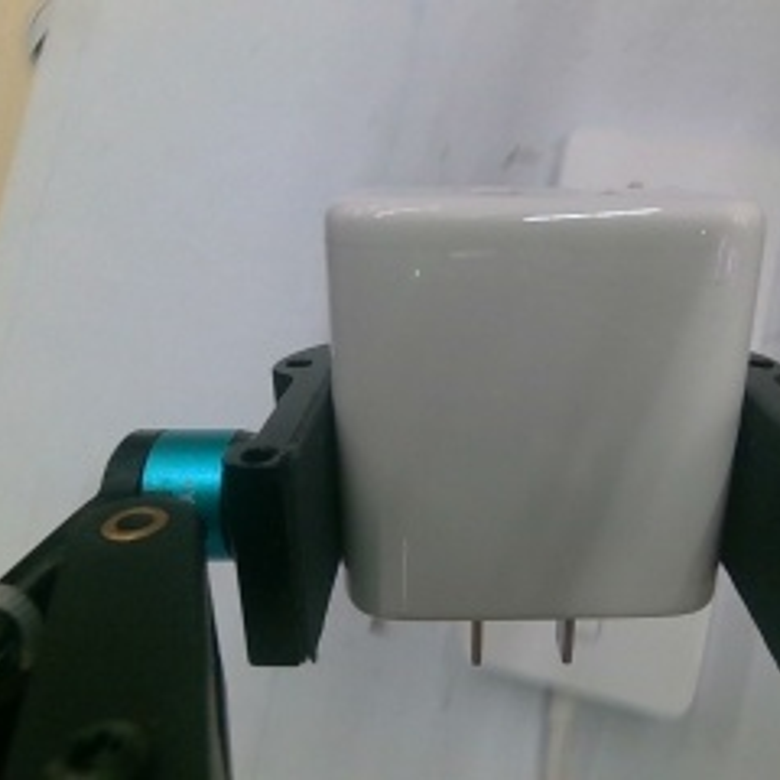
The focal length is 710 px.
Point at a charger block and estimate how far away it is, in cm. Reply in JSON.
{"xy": [541, 310], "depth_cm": 8.1}
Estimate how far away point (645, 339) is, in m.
0.082
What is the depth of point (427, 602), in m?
0.093
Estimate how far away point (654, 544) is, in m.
0.090
